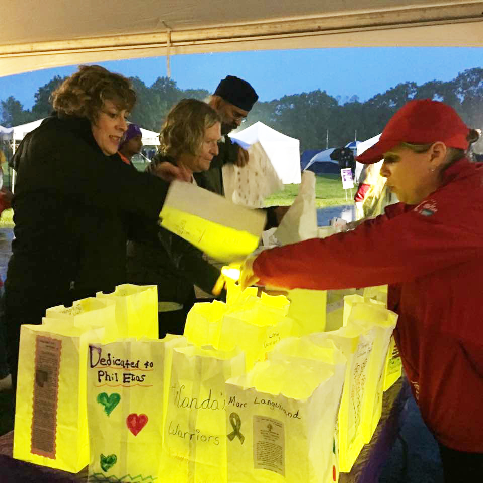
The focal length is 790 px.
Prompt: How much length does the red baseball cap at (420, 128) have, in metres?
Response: About 0.29 meters

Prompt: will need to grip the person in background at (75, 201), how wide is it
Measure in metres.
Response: About 0.45 meters

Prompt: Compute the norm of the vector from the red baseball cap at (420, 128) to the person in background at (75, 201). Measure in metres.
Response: About 1.07 meters

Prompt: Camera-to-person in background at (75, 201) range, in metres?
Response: About 2.46 meters

